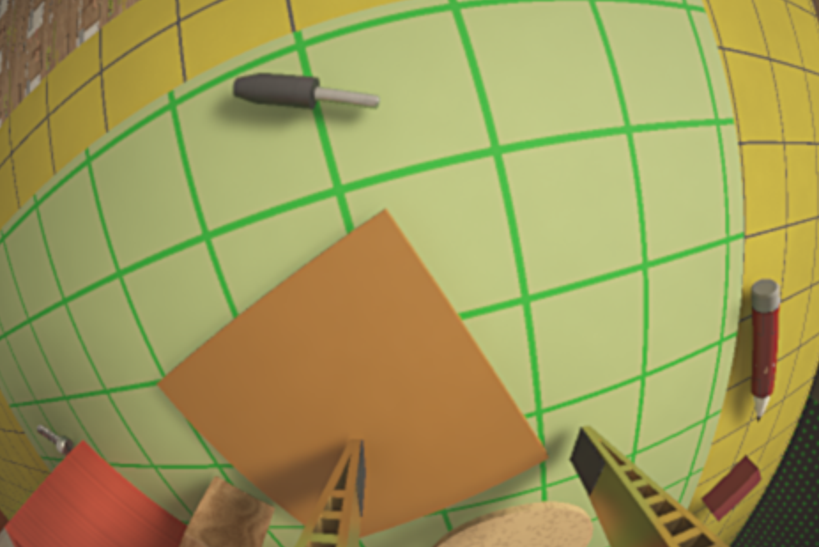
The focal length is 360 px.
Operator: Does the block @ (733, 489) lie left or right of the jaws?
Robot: right
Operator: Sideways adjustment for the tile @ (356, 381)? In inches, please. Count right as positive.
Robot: -1.6
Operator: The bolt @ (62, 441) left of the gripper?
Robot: Yes
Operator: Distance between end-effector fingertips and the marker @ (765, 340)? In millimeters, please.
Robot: 144
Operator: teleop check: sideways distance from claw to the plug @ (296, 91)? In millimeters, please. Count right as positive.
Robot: -54
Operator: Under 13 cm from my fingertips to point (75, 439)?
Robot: No
